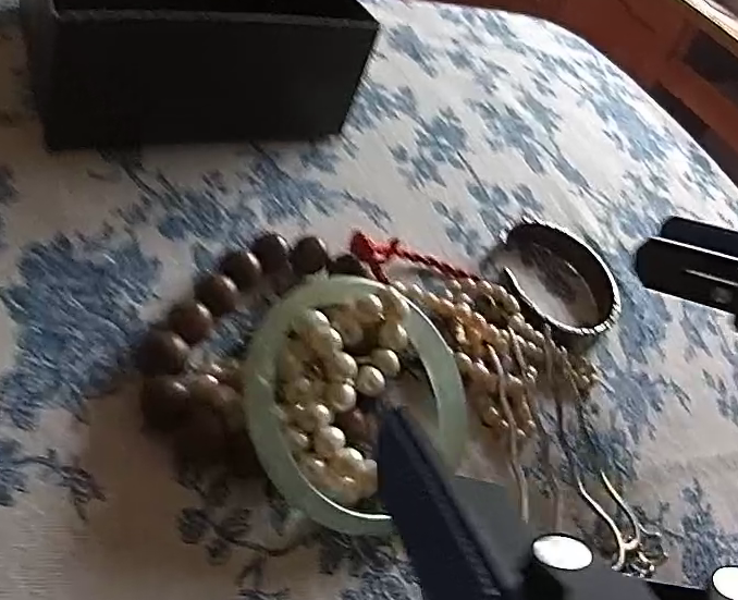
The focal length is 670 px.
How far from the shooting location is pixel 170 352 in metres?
0.17

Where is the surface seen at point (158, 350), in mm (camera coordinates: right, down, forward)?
(-57, 14, 175)

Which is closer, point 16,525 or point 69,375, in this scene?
point 16,525

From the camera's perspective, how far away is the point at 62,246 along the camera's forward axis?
195 mm

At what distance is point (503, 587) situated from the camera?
0.248 ft

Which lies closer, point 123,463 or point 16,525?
point 16,525

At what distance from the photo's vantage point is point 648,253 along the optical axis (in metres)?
0.24

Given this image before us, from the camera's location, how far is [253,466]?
0.17 m

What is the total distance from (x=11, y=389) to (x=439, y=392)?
4.77 inches

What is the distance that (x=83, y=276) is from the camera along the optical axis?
7.52 inches

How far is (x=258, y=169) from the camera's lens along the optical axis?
0.26 m

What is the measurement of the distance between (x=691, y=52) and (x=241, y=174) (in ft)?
4.28

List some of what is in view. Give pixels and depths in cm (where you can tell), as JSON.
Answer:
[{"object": "open black box", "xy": [188, 29], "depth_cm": 20.8}, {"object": "green jade bangle", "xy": [267, 424]}, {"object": "silver bangle", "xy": [564, 274]}]

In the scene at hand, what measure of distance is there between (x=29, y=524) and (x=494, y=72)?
1.195 ft

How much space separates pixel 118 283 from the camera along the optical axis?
0.19 metres

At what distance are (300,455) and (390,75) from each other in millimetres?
244

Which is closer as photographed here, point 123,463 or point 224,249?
point 123,463

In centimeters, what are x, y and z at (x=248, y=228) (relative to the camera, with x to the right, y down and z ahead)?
(-4.2, -2.5, 23.1)
